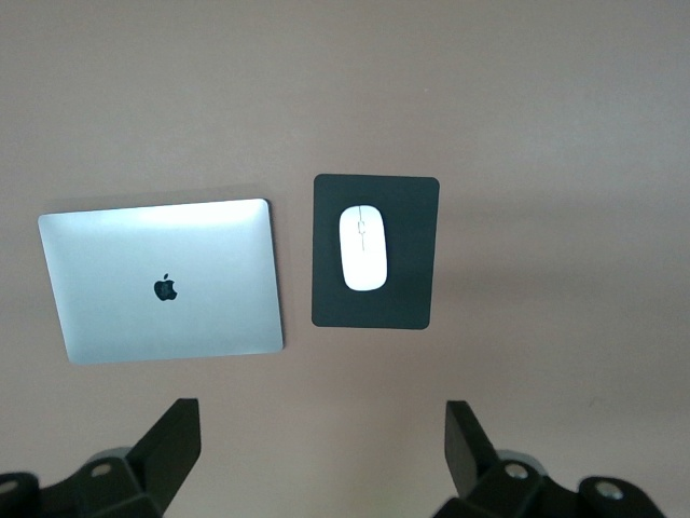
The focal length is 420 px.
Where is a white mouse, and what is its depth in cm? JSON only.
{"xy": [362, 236], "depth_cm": 53.4}
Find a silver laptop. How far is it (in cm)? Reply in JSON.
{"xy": [170, 281], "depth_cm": 56.2}
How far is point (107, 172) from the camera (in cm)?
54.1
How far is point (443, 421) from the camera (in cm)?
61.9
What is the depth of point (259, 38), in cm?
51.2
